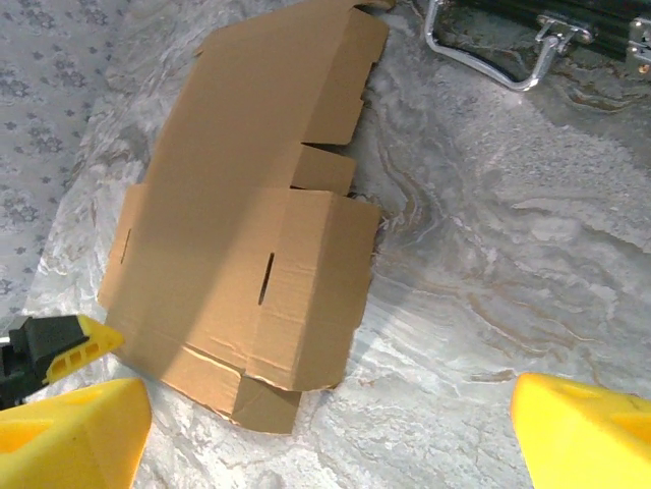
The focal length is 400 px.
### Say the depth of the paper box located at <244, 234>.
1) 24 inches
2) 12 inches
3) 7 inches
2

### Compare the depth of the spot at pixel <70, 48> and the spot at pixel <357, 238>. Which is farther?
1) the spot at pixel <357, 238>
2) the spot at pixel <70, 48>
2

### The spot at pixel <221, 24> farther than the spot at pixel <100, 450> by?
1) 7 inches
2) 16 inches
2

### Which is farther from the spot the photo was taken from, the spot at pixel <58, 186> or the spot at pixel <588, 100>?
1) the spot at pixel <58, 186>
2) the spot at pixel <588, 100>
1

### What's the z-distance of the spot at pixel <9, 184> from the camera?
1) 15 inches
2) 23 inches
2

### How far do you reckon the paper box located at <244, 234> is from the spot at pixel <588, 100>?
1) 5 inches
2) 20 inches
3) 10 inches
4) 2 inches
3

